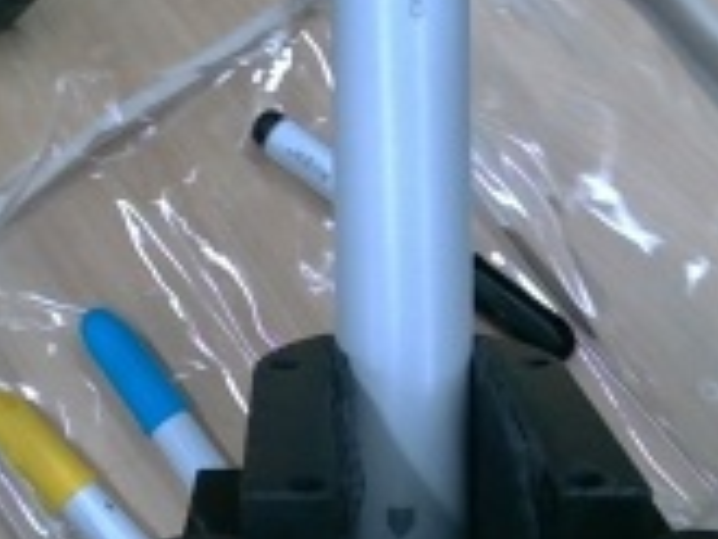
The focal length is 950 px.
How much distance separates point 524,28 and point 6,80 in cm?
19.3

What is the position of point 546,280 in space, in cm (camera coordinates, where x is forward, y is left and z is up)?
(33.3, -6.5, -0.4)

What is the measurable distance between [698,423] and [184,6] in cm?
23.9

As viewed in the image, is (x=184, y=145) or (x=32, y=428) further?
(x=184, y=145)

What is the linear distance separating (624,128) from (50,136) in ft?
0.684

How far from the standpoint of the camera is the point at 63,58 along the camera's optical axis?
355 mm

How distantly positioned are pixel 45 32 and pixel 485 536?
317 mm

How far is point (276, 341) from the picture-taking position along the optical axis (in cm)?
32.3

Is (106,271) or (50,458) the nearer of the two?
(50,458)

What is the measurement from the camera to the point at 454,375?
4.19 inches

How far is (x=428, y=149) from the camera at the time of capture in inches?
4.25

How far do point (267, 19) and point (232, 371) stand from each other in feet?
0.438

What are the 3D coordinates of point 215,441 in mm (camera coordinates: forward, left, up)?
(309, 48, -57)

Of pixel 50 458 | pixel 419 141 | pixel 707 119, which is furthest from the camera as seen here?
pixel 707 119

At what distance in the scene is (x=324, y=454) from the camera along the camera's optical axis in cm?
8.2

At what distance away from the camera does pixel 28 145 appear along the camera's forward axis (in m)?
0.343

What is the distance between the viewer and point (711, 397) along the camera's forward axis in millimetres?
322

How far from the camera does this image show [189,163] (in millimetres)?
342

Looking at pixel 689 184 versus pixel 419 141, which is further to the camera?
pixel 689 184

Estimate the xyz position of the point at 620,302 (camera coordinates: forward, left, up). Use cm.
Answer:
(33.1, -9.0, -1.2)

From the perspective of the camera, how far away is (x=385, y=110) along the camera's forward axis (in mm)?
108

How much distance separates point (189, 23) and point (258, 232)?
88 millimetres

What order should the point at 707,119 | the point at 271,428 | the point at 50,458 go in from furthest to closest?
the point at 707,119 → the point at 50,458 → the point at 271,428
